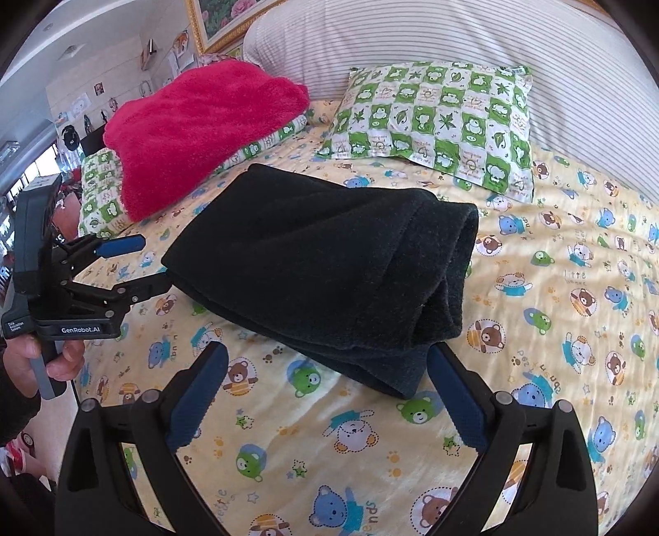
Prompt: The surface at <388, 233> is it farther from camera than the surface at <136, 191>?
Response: nope

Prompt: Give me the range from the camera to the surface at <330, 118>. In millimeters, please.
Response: The camera sees the surface at <330, 118> at a depth of 503 millimeters.

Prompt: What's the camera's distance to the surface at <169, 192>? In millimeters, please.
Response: In camera coordinates, the surface at <169, 192> has a depth of 373 millimeters.

